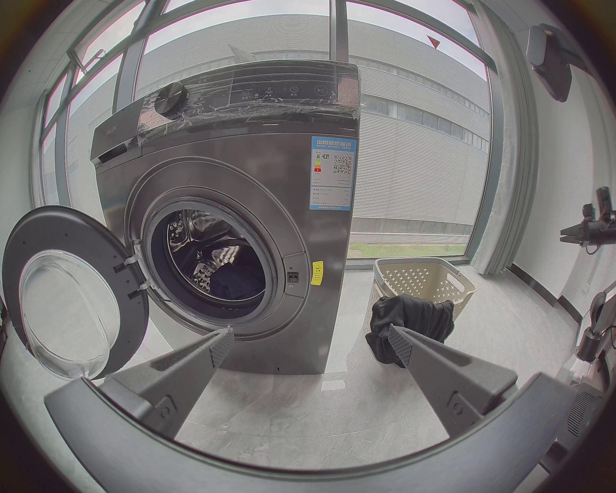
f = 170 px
checking depth order, the surface at [435, 347] or the surface at [208, 118] nearer the camera?
surface at [435, 347]
What's the distance from my viewpoint to the black garment at [408, 320] in m? Digits only.
0.400
Give the depth of the surface at [423, 215] relative to the camera. (in m) Digits only.
1.144
Straight-line distance, the black garment at [408, 320] to the surface at [435, 347] in m? Digits only.
0.435
Check whether the surface at [337, 197] lies at a greater depth than the surface at [212, 298].
no
